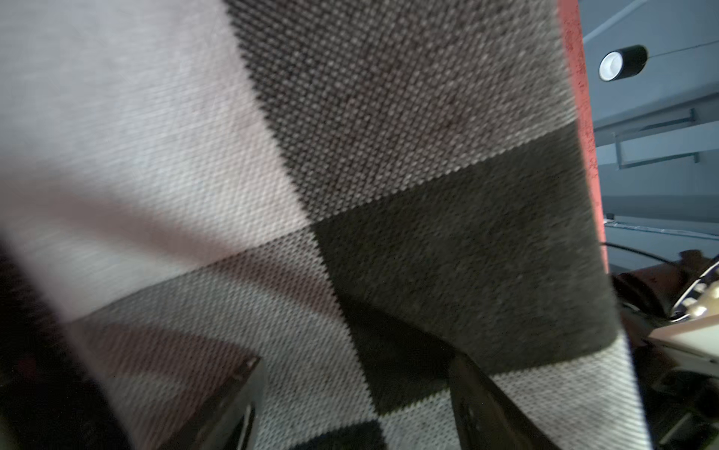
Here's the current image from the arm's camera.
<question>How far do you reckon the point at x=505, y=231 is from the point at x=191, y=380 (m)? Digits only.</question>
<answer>0.128</answer>
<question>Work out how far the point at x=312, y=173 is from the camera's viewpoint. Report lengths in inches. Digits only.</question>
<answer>3.1</answer>
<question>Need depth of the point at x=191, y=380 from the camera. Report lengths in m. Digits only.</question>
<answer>0.098</answer>
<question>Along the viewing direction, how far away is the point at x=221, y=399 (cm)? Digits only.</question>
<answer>7.1</answer>
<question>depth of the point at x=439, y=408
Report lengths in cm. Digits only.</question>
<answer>9.5</answer>
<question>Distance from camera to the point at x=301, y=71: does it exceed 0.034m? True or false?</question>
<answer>True</answer>
